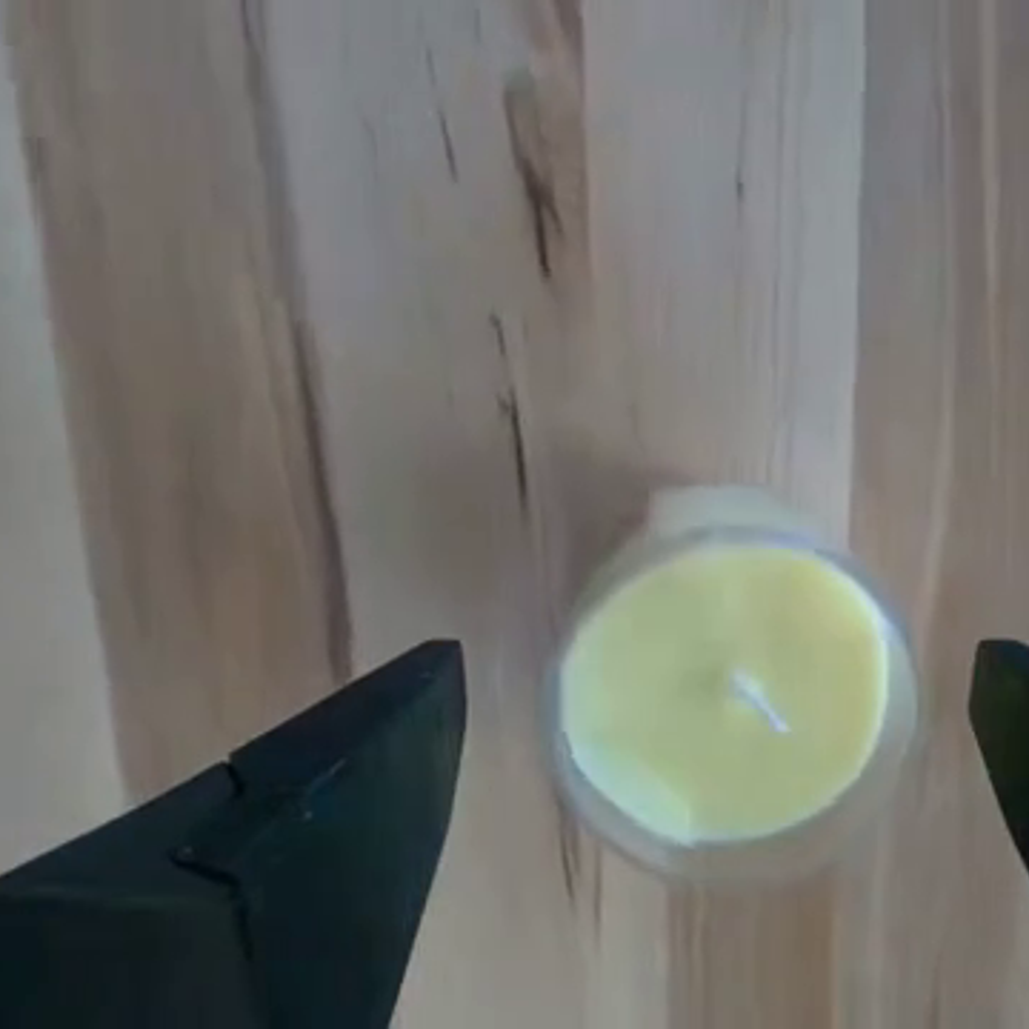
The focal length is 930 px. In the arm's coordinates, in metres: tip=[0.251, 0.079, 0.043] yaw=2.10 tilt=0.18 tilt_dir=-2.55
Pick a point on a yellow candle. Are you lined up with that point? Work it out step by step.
Yellow candle: pixel (730, 681)
Where the gripper would land: (728, 626)
Error right in the image ≈ 0.000 m
Error up in the image ≈ -0.008 m
Image right, in the arm's axes = (cos(yaw), sin(yaw)) = (cos(2.10), sin(2.10)) = (-0.505, 0.863)
Image up, in the arm's axes = (-sin(yaw), cos(yaw)) = (-0.863, -0.505)
Move = error right · image right + error up · image up = 0.000 · (-0.505, 0.863) + (-0.008) · (-0.863, -0.505) = (0.007, 0.004) m
New position = tip + move = (0.251, 0.079) + (0.007, 0.004) = (0.258, 0.083) m
Length of the move = √(0.007² + 0.004²) = 0.008 m
Lined up (within 0.02 m)? 0.008 < 0.02, so yes
